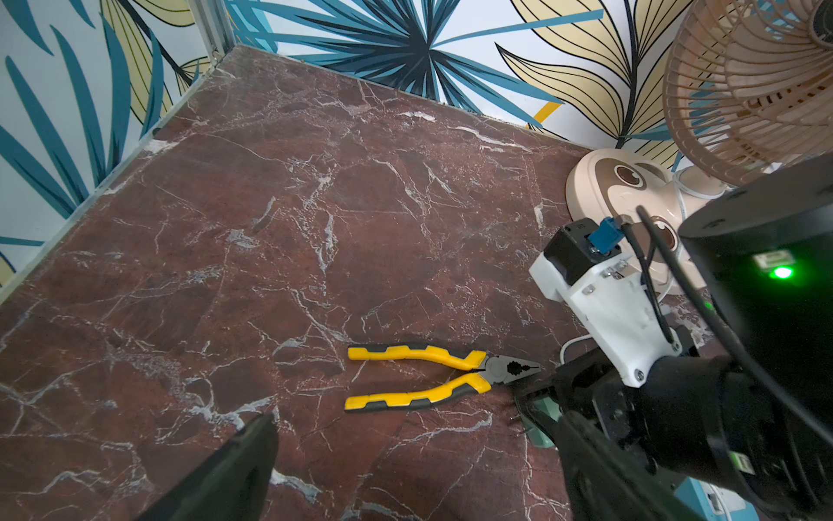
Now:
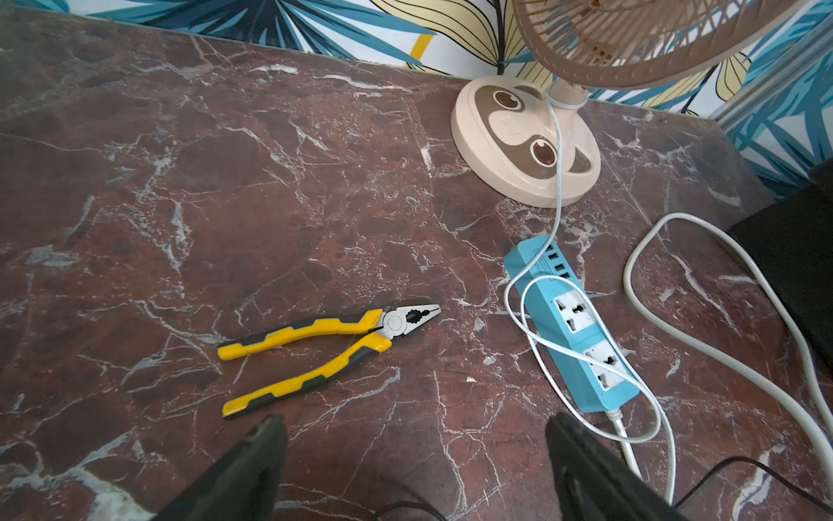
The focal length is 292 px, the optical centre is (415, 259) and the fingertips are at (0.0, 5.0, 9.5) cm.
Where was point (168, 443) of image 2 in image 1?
[297, 416]
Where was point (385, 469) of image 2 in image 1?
[468, 511]
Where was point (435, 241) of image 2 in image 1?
[539, 298]
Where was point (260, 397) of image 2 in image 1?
[375, 402]
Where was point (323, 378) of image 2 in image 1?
[428, 402]
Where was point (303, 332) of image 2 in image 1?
[416, 354]
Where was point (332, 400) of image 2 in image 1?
[429, 425]
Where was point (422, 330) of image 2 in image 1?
[518, 383]
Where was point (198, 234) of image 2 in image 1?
[342, 245]
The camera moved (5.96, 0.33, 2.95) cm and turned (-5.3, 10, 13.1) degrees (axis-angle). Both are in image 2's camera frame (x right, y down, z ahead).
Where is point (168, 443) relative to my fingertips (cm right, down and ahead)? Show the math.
Same point in image 1: (297, 416)
Lens distortion: small
Corrected for the turn = (297, 416) rotated by (5.3, -10, -13.1) degrees = (279, 422)
Parallax in x = 279 - 168 = 111 px
Pixels from centre = 279 - 415 = -136 px
Depth = (focal length * move right - pixels from centre * move ahead) / parallax = (292 * 5.96 - (-136) * 2.95) / 111 = (1740.32 - (-401.2)) / 111 = 2141.52 / 111 = 19.3 cm
Right of the camera ~ -16.4 cm
Down from the camera ~ 11.4 cm
Offset = (right, down, depth) - fingertips = (-16.4, 11.4, 19.3) - (0.0, 5.0, 9.5) = (-16.4, 6.4, 9.8) cm
Would closing now pinch that exact spot? no
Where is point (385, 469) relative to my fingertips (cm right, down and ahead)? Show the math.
Same point in image 1: (468, 511)
Lens distortion: small
Corrected for the turn = (468, 511) rotated by (5.3, -10, -13.1) degrees = (462, 450)
Parallax in x = 462 - 385 = 77 px
Pixels from centre = 462 - 415 = 47 px
Depth = (focal length * move right - pixels from centre * move ahead) / parallax = (292 * 5.96 - 47 * 2.95) / 77 = (1740.32 - 138.65) / 77 = 1601.67 / 77 = 20.8 cm
Right of the camera ~ -2.1 cm
Down from the camera ~ 14.1 cm
Offset = (right, down, depth) - fingertips = (-2.1, 14.1, 20.8) - (0.0, 5.0, 9.5) = (-2.1, 9.1, 11.3) cm
Would closing now pinch that exact spot? no
